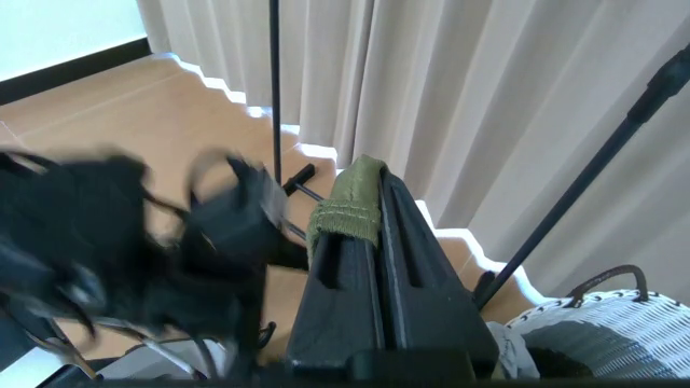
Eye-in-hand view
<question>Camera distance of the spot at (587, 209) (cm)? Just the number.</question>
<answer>90.7</answer>
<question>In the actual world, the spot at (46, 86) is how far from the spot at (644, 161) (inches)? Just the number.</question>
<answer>82.7</answer>
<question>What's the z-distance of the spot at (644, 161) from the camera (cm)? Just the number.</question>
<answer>75.3</answer>
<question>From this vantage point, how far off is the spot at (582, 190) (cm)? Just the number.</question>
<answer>56.9</answer>
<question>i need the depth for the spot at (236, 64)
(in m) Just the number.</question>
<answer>1.308</answer>
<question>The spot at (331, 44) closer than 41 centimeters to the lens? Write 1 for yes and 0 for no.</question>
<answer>0</answer>
